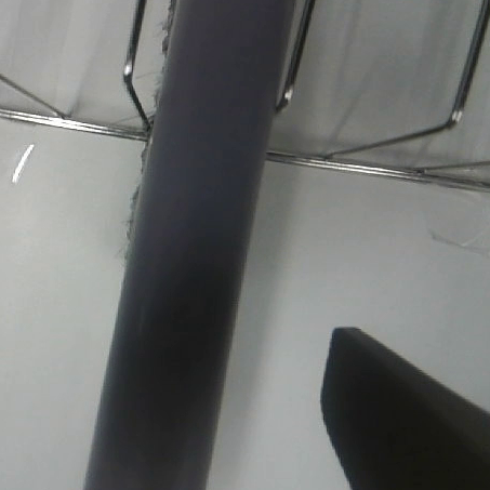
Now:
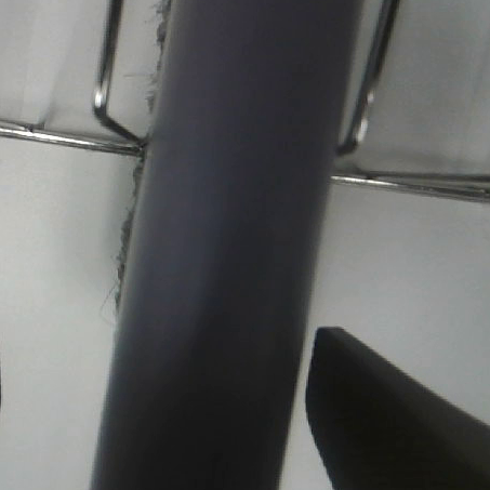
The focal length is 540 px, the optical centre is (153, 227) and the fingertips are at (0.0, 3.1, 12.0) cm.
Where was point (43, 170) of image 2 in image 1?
[69, 152]
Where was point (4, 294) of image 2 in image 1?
[34, 254]
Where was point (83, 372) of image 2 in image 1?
[97, 319]
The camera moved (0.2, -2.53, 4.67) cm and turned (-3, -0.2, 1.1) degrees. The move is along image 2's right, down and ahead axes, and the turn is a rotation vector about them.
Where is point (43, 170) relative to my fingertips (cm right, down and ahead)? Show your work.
Match in image 1: (69, 152)
Lens distortion: small
With the camera's turn undone = (69, 152) rotated by (3, 0.2, -1.1) degrees = (69, 125)
Shift in y = 125 - 170 = -45 px
Pixels from centre = 125 - 227 = -102 px
Depth = (focal length × move down - pixels from centre × move ahead) / shift = (540 × (-2.53) - (-102) × 4.67) / (-45) = (-1366.2 - (-476.34)) / (-45) = -889.86 / (-45) = 19.8 cm
Right of the camera = (x - centre x) × depth / focal length = (43 - 153) × 19.8 / 540 = -4.0 cm
Down from the camera = (y - centre y) × depth / focal length = (170 - 227) × 19.8 / 540 = -2.1 cm
Offset = (right, down, depth) - fingertips = (-4.0, -2.1, 19.8) - (0.0, 3.1, 12.0) = (-4.0, -5.2, 7.8) cm
Between the fingers? no
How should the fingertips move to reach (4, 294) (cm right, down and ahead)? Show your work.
Match in image 1: (34, 254)
Lens distortion: small
With the camera's turn undone = (34, 254) rotated by (3, 0.2, -1.1) degrees = (36, 228)
Shift in y = 228 - 294 = -66 px
Pixels from centre = 228 - 227 = 1 px
Depth = (focal length × move down - pixels from centre × move ahead) / shift = (540 × (-2.53) - 1 × 4.67) / (-66) = (-1366.2 - 4.67) / (-66) = -1370.87 / (-66) = 20.8 cm
Right of the camera = (x - centre x) × depth / focal length = (4 - 153) × 20.8 / 540 = -5.7 cm
Down from the camera = (y - centre y) × depth / focal length = (294 - 227) × 20.8 / 540 = 2.6 cm
Offset = (right, down, depth) - fingertips = (-5.7, 2.6, 20.8) - (0.0, 3.1, 12.0) = (-5.7, -0.5, 8.8) cm
Between the fingers? no
